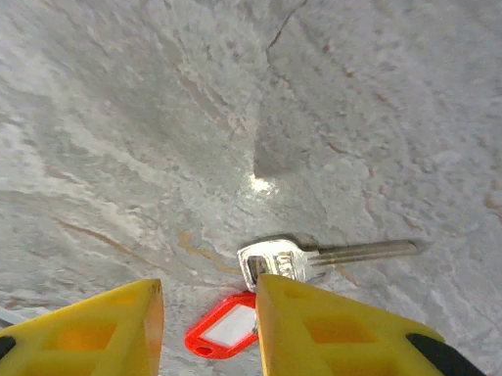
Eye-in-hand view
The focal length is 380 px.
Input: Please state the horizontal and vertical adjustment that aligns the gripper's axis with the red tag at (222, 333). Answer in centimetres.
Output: right by 0.6, down by 5.5
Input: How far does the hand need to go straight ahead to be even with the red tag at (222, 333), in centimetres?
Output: 3.4
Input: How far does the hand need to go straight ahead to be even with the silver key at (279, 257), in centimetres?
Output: 2.5
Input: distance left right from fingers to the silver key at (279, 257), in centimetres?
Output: right by 2.2
